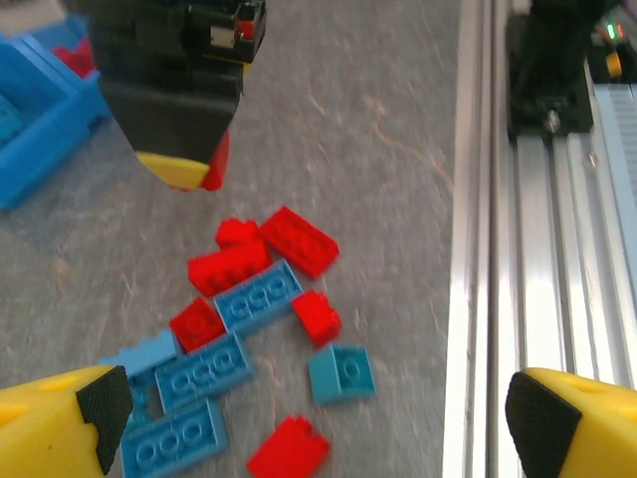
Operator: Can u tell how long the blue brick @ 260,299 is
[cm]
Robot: 6.5
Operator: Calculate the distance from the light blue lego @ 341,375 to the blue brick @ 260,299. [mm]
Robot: 88
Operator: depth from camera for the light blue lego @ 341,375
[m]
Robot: 0.258
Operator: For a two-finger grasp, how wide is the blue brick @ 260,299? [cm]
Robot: 3.6
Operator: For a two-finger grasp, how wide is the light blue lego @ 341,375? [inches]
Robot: 1.6
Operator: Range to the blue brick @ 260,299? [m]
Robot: 0.305
